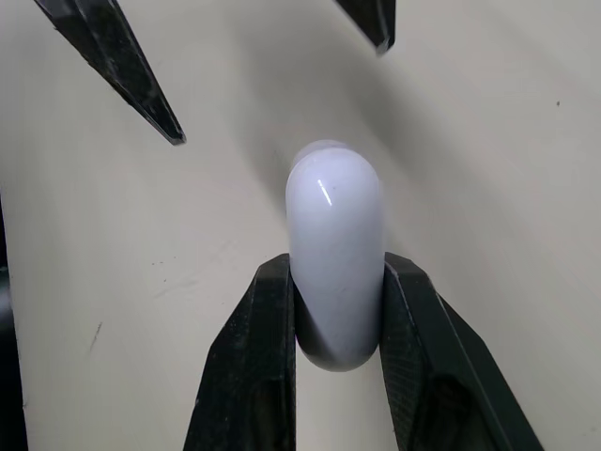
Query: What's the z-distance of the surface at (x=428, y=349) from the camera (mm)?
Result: 61 mm
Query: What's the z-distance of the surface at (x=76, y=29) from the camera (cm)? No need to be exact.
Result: 9 cm
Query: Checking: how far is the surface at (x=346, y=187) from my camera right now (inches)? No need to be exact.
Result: 3 in
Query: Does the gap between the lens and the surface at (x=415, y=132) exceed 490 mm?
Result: no
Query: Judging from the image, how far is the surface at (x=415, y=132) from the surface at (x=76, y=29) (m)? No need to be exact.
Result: 0.16 m
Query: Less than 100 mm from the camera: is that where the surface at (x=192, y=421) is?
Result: yes
